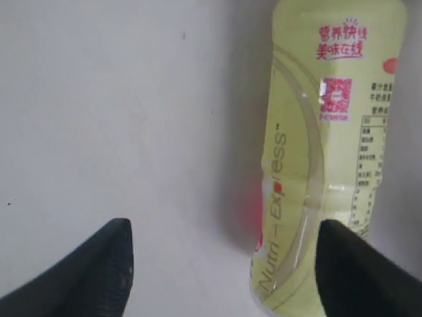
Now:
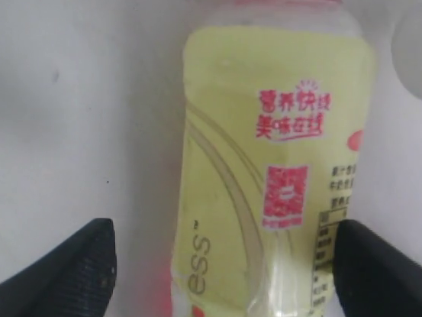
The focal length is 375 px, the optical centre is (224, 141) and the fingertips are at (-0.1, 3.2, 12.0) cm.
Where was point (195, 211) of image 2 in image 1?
[277, 116]
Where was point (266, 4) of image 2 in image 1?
out of view
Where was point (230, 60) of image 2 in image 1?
[300, 10]
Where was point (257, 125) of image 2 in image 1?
[317, 51]
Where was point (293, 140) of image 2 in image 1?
[341, 59]
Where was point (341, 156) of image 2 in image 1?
[378, 75]
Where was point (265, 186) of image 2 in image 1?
[321, 91]
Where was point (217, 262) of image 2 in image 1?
[290, 148]
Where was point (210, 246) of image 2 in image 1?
[286, 139]
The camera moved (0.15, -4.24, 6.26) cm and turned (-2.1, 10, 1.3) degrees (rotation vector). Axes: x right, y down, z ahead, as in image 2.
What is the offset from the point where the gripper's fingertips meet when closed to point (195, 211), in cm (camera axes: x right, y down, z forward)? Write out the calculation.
Match in image 1: (277, 116)
Lens distortion: small
With the camera's turn undone = (277, 116) rotated by (2.1, -10, -1.3) degrees = (211, 102)
Disparity in y = 102 - 211 = -109 px
Pixels from centre = 102 - 141 = -39 px
Depth = (focal length × move down - pixels from centre × move ahead) / disparity = (375 × (-4.24) - (-39) × 6.26) / (-109) = (-1590 - (-244.14)) / (-109) = -1345.86 / (-109) = 12.3 cm
Right of the camera = (x - centre x) × depth / focal length = (195 - 224) × 12.3 / 375 = -1.0 cm
Down from the camera = (y - centre y) × depth / focal length = (211 - 141) × 12.3 / 375 = 2.3 cm
Offset = (right, down, depth) - fingertips = (-1.0, 2.3, 12.3) - (-0.1, 3.2, 12.0) = (-0.9, -0.9, 0.3) cm
Would closing now pinch that exact spot? maybe
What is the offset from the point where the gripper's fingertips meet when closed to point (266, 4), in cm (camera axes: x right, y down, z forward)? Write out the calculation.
Match in image 1: out of view, so can't triangulate
Estimated depth ≈ 11.0 cm
Right of the camera = (x - centre x) × depth / focal length = (266 - 224) × 11.0 / 375 = 1.2 cm
Down from the camera = (y - centre y) × depth / focal length = (4 - 141) × 11.0 / 375 = -4.0 cm
Offset = (right, down, depth) - fingertips = (1.2, -4.0, 11.0) - (-0.1, 3.2, 12.0) = (1.3, -7.2, -1.0) cm
Would closing now pinch that exact spot? no
